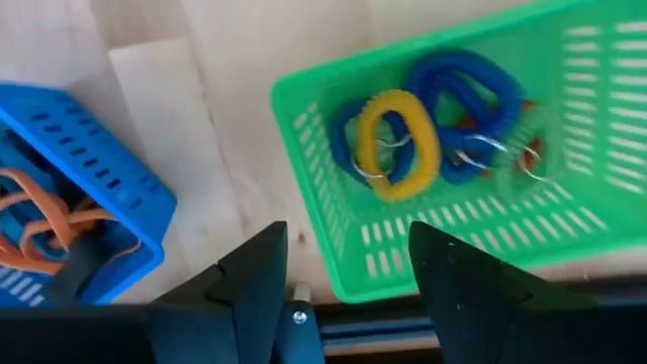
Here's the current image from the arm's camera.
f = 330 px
Is the blue bin at pixel 43,115 most distant from the left or right edge of the photo? Answer: right
Suppose the left side of the image were blacked out. Would the part of the blue bin at pixel 43,115 be hidden? Answer: yes
